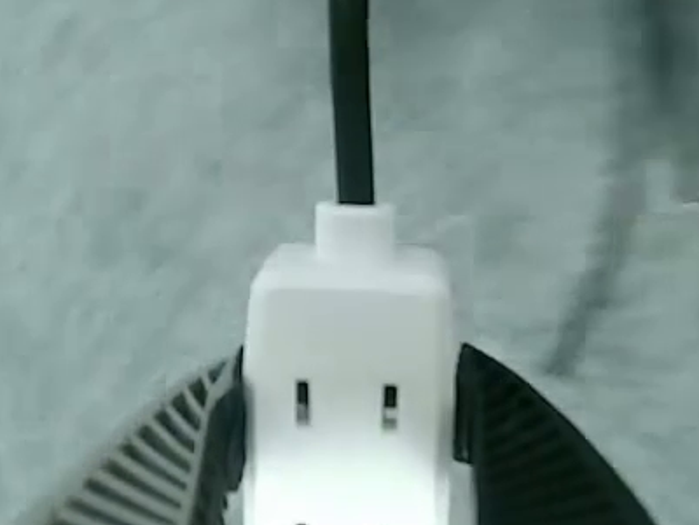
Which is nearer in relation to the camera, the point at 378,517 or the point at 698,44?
the point at 378,517

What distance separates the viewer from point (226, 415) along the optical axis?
112mm

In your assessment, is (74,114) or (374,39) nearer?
(374,39)

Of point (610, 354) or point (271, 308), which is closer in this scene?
point (271, 308)

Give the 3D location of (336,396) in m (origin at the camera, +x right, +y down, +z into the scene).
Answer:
(-0.002, 0.019, 0.114)

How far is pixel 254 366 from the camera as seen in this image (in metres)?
0.115

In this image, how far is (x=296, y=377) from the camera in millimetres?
115

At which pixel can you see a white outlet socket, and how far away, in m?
(343, 434), 0.116 m

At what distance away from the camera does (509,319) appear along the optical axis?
24.7 cm

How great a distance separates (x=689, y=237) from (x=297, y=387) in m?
0.153

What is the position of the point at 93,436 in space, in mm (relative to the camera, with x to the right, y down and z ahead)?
(-102, 69, 317)

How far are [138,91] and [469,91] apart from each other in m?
0.113

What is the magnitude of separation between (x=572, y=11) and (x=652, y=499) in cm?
15.1

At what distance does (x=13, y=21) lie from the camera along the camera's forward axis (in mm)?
277

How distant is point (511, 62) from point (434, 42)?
23mm

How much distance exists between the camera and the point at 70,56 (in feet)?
0.896

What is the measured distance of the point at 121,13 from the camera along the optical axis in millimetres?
262

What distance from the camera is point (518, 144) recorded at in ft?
0.760
